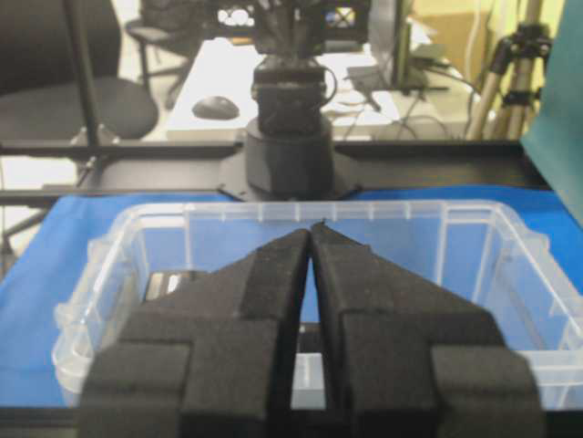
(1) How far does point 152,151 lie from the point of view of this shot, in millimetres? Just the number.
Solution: 959
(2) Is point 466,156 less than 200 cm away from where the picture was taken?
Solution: Yes
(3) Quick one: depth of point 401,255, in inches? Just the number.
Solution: 20.0
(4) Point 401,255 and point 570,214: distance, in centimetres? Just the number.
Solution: 37.1
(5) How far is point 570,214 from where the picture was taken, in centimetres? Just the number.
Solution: 76.2
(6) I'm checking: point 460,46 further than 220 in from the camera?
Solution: No
